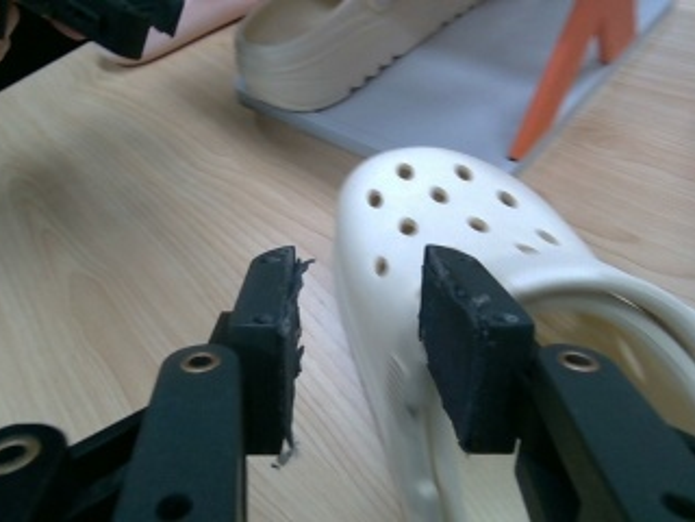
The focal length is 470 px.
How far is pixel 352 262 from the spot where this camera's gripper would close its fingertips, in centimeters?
7.0

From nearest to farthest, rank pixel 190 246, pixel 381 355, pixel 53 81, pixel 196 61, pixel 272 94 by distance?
1. pixel 381 355
2. pixel 190 246
3. pixel 272 94
4. pixel 196 61
5. pixel 53 81

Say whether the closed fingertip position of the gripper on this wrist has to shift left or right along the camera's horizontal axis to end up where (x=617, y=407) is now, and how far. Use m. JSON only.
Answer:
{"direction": "right", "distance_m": 0.032}

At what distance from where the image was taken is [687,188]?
0.254m

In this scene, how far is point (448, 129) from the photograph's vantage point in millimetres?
297

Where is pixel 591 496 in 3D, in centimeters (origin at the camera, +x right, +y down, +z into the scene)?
(2.8, 2.7, 5.5)

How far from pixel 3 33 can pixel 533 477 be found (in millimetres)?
332

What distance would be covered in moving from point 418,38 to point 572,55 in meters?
0.139

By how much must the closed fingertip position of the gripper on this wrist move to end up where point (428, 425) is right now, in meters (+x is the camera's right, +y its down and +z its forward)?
(0.018, 0.037, 0.013)

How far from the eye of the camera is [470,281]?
0.089 m

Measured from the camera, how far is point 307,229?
0.922ft

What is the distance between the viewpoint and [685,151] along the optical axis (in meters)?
0.269

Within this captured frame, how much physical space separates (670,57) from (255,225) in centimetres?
29.2

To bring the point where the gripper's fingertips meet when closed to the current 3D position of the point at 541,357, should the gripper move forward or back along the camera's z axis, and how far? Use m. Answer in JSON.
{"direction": "back", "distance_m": 0.040}

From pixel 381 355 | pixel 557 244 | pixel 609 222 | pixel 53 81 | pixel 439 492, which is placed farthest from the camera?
pixel 53 81

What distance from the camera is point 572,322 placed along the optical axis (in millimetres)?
152

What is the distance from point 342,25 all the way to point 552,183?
16.5 centimetres

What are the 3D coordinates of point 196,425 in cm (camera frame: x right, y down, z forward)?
(-1.9, 2.0, 5.7)

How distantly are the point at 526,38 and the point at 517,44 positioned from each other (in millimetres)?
10

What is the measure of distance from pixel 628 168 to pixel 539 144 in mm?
49

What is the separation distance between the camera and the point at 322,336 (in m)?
0.236

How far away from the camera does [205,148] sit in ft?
1.145

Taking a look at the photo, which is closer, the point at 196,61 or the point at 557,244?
the point at 557,244

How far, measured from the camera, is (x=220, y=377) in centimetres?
6.6

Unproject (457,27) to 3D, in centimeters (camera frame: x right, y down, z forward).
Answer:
(8.5, -18.2, 37.2)

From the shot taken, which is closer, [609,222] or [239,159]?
[609,222]
